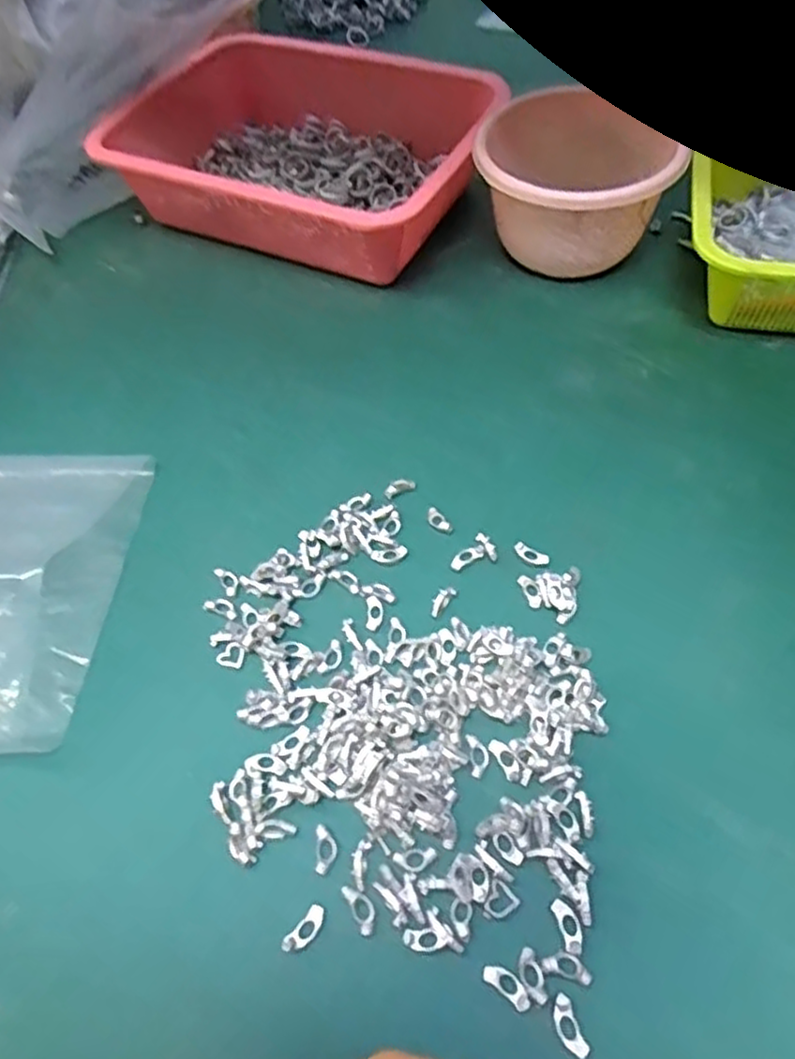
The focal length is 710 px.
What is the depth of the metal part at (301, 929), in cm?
31.2
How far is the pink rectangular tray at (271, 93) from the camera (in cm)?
59.9
